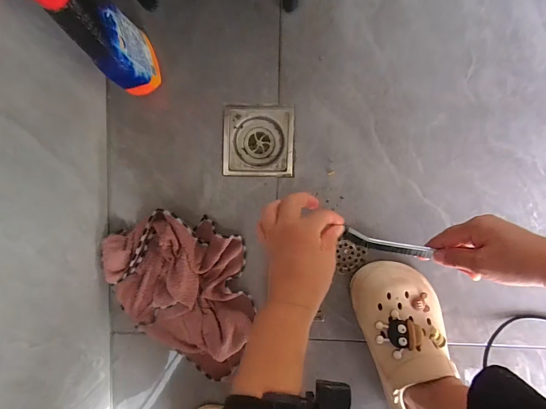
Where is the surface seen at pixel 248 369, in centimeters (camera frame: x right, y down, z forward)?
(-2.0, 13.7, 25.0)

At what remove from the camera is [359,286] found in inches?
15.75

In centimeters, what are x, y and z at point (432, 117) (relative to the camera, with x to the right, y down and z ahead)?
(21.8, -11.9, 41.3)

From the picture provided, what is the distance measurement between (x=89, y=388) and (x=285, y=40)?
539mm

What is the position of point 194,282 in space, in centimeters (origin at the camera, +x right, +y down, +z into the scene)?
(-10.8, 10.8, 41.3)

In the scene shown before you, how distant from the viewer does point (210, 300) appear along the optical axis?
424 mm

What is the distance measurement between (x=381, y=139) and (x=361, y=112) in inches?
1.86

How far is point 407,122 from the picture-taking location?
415mm

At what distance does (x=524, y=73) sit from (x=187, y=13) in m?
0.471

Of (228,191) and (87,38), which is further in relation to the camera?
(228,191)

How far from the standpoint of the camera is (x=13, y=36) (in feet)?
0.935

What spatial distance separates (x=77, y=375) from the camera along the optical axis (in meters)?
0.376

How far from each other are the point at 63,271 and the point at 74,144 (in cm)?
15.1

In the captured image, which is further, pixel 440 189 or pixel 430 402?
pixel 440 189

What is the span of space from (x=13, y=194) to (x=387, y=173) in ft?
1.396

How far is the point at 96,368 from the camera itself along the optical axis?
0.413 meters

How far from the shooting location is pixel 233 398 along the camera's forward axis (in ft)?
0.810

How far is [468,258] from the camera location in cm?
30.1

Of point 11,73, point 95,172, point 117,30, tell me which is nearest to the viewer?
point 11,73

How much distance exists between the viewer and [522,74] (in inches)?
16.11

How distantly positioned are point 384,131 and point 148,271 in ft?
1.248

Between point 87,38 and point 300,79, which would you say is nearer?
point 87,38

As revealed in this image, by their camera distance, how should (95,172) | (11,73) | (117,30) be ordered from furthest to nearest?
(95,172) → (117,30) → (11,73)
